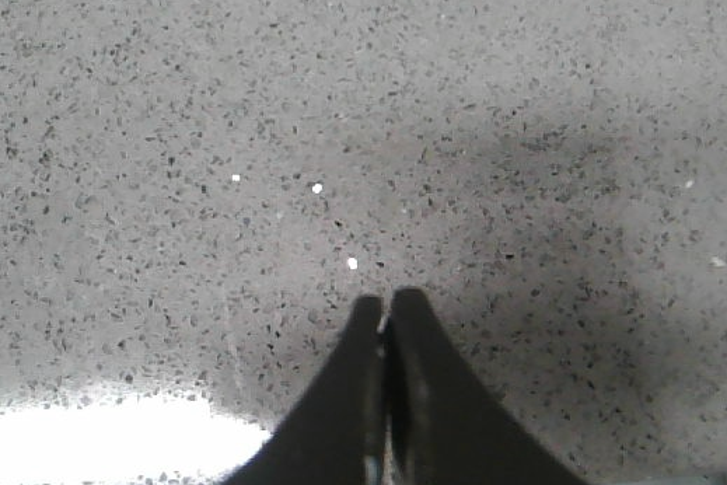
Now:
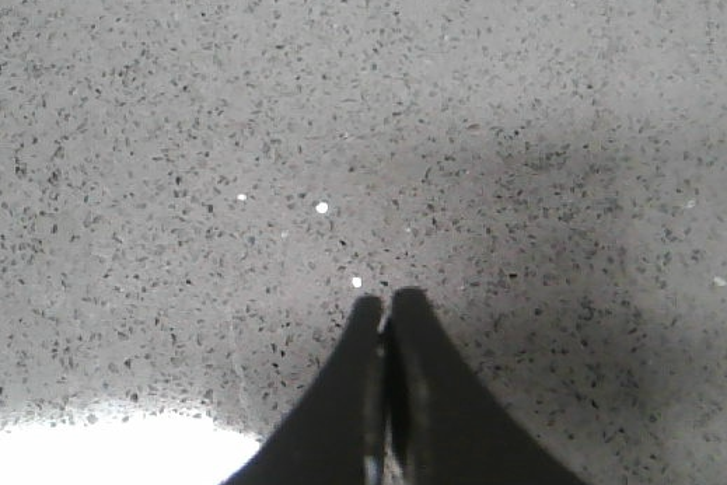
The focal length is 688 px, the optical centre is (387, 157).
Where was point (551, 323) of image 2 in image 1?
[548, 304]
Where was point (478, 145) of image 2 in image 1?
[475, 125]
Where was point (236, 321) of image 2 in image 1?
[230, 302]
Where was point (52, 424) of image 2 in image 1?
[46, 405]
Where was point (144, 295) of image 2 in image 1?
[138, 276]
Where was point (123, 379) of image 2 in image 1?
[117, 360]
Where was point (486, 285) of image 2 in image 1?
[483, 266]
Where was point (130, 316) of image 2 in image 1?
[124, 297]
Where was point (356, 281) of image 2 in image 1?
[352, 262]
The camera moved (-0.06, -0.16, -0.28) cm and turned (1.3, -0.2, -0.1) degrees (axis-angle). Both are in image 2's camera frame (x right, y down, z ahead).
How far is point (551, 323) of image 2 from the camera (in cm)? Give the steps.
Match in image 1: (548, 304)
Lens distortion: small
Corrected for the turn = (548, 304) rotated by (-1.3, 0.2, 0.1) degrees = (551, 321)
Disparity in y = 321 - 323 = -2 px, too small to triangulate
Depth by eye: about 23.6 cm
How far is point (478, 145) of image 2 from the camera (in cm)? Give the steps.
Match in image 1: (475, 125)
Lens distortion: small
Corrected for the turn = (475, 125) rotated by (-1.3, 0.2, 0.1) degrees = (477, 141)
Disparity in y = 141 - 145 = -4 px, too small to triangulate
Depth by eye: about 25.0 cm
